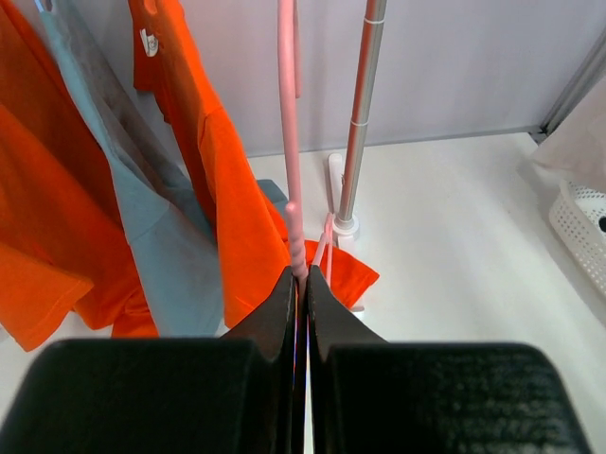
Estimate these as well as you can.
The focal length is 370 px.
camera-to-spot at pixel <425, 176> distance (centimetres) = 79.3
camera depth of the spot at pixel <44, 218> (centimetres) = 41.6
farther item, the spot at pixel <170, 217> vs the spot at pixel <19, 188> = spot at pixel <19, 188>
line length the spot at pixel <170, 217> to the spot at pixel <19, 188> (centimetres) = 19.4
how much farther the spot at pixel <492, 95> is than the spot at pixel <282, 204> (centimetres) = 12.2
